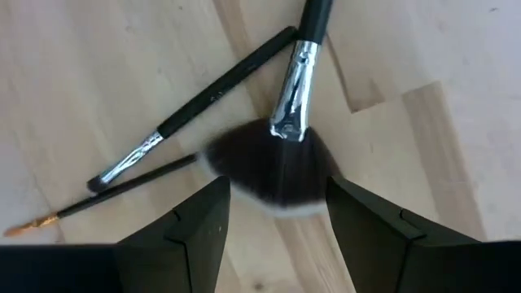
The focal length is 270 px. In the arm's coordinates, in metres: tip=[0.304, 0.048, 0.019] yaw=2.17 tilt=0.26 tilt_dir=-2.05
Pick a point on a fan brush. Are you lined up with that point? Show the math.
Fan brush: at (280, 166)
Spot straight below the gripper: (286, 175)
Offset right in the image ≈ -0.003 m
Offset up in the image ≈ 0.004 m
Image right, in the arm's axes = (cos(yaw), sin(yaw)) = (cos(2.17), sin(2.17)) = (-0.564, 0.826)
Image up, in the arm's axes = (-sin(yaw), cos(yaw)) = (-0.826, -0.564)
Move = offset right * image right + offset up * image up = -0.003 * (-0.564, 0.826) + 0.004 * (-0.826, -0.564) = (-0.002, -0.005) m
New position = tip + move = (0.304, 0.048) + (-0.002, -0.005) = (0.302, 0.043) m
Length of the move = sqrt((-0.002)^2 + (-0.005)^2) = 0.005 m
Lined up (within 0.02 m)? 0.005 < 0.02, so yes
